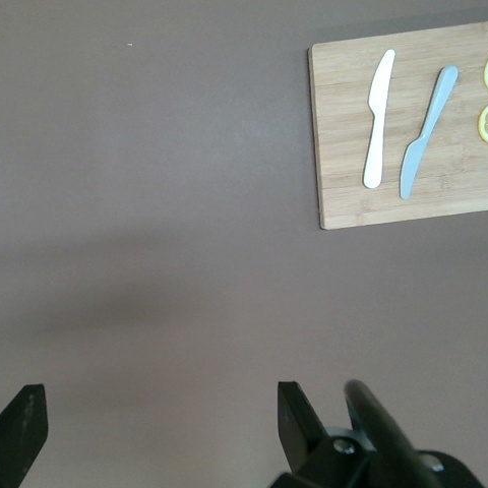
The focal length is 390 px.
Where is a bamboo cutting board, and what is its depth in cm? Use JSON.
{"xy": [464, 172], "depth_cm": 52.2}
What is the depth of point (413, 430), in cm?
59.1
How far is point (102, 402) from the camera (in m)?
0.577
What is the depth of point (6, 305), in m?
0.553
